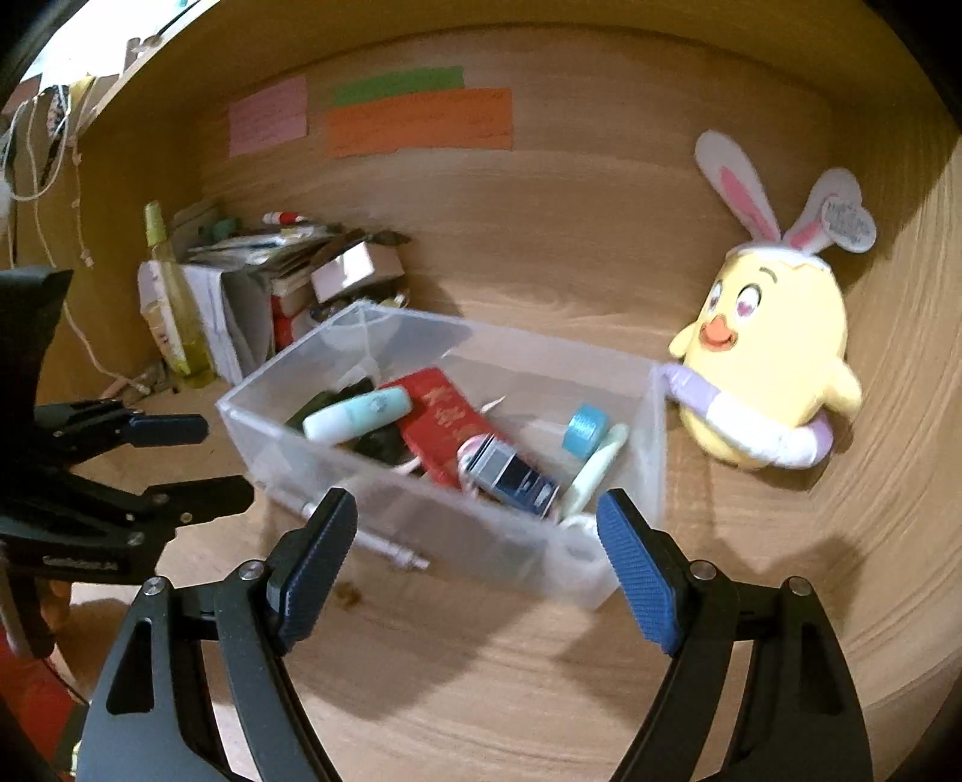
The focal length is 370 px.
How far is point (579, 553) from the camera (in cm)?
14.3
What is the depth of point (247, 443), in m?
0.208
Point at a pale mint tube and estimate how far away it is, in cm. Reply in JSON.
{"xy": [358, 414], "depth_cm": 22.8}
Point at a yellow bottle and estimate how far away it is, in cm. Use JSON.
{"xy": [175, 301], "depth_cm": 28.9}
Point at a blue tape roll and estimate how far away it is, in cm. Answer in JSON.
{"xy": [584, 431], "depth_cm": 24.8}
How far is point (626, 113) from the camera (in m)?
0.237
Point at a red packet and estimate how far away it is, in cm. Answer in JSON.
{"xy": [445, 421], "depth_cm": 25.5}
